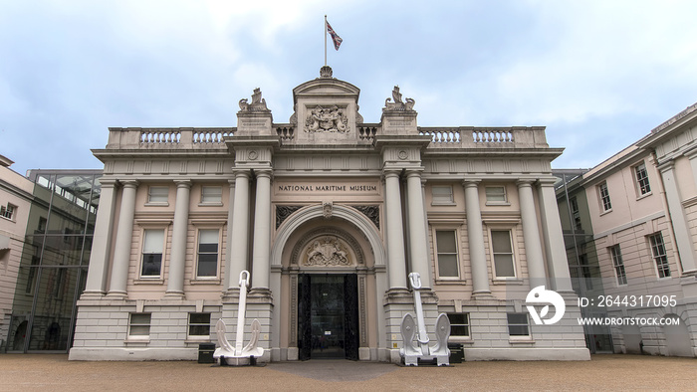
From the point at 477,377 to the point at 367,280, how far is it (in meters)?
7.38

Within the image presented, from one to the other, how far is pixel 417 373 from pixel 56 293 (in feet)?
63.1

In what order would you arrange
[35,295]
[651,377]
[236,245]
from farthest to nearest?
[35,295], [236,245], [651,377]

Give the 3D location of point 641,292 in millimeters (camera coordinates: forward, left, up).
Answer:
(20078, -13247, -4341)

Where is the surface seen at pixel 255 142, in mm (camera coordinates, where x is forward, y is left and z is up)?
(17328, 3630, 2077)

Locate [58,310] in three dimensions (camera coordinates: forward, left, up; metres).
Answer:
(21.89, 14.30, -5.66)

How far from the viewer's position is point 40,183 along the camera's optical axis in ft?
78.8

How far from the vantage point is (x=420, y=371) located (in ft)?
41.0

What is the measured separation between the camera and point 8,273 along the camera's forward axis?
70.1 ft

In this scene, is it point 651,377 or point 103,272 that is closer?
point 651,377

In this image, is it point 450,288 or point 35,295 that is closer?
point 450,288

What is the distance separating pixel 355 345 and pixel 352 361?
29.1 inches

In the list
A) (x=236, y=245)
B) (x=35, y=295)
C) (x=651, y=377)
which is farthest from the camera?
(x=35, y=295)

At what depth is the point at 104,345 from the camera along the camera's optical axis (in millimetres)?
16562

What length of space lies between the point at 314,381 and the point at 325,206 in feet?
27.8

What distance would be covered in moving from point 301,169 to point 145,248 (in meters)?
7.16

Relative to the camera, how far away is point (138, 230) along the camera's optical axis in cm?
1839

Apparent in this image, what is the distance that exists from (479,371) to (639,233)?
41.6 ft

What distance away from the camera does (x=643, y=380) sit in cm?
1028

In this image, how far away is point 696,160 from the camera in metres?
17.3

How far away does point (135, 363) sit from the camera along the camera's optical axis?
15289 mm

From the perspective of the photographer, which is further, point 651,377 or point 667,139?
point 667,139

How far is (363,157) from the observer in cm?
1869
